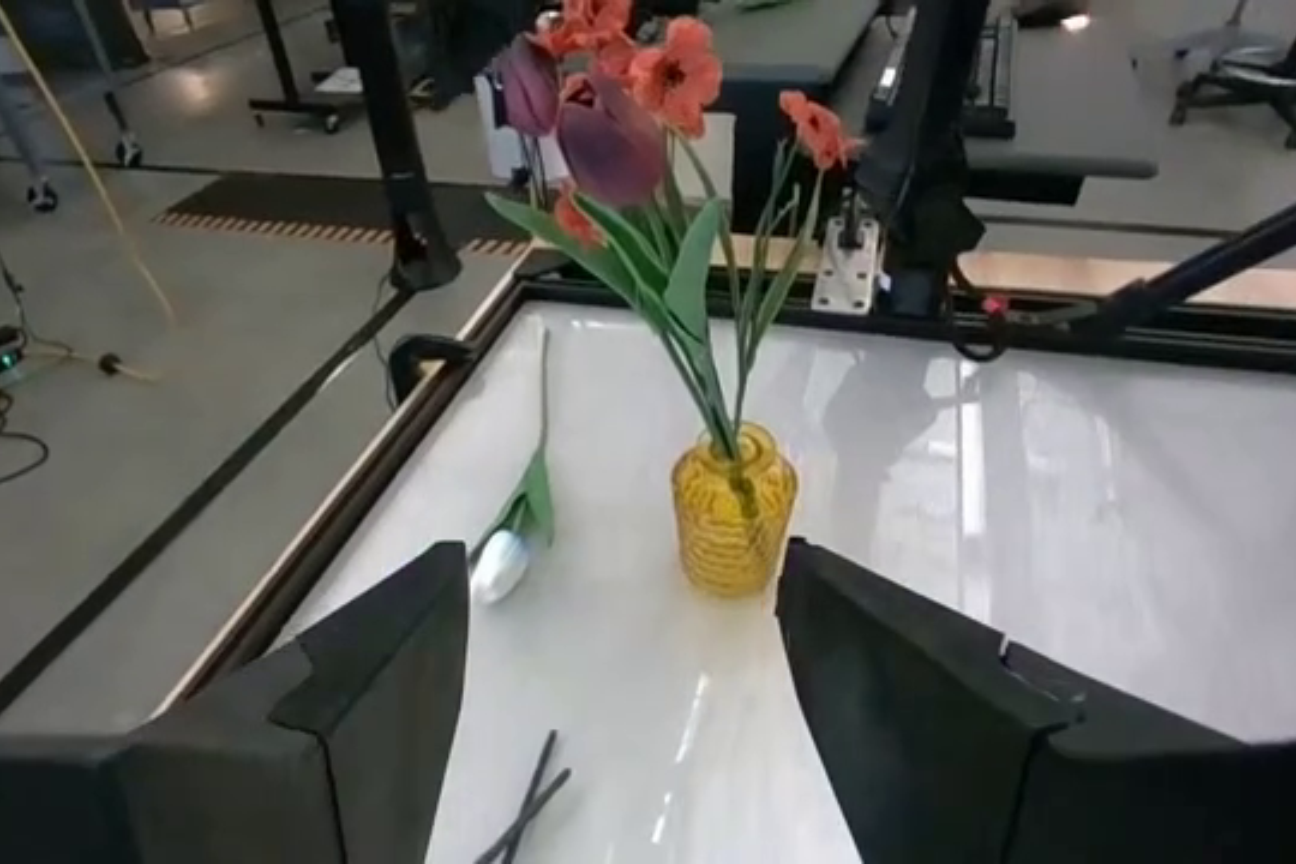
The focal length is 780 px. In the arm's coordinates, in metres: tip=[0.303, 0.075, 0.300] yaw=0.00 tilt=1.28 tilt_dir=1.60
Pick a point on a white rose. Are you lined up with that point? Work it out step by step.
White rose: pixel (500, 560)
Where the gripper would land if lowered straight down: below the picture
Gap right in the picture ≈ -0.071 m
Gap up in the picture ≈ 0.273 m
Picture right, in the arm's axes = (cos(yaw), sin(yaw)) = (cos(0.00), sin(0.00)) = (1.000, 0.000)
Picture up, in the arm's axes = (-sin(yaw), cos(yaw)) = (0.000, 1.000)
Move = gap right * picture right + gap up * picture up = -0.071 * (1.000, 0.000) + 0.273 * (0.000, 1.000) = (-0.071, 0.273) m
New position = tip + move = (0.303, 0.075) + (-0.071, 0.273) = (0.232, 0.348) m
Length of the move = sqrt((-0.071)^2 + 0.273^2) = 0.282 m
Lined up (within 0.02 m)? 0.282 >= 0.02, so no
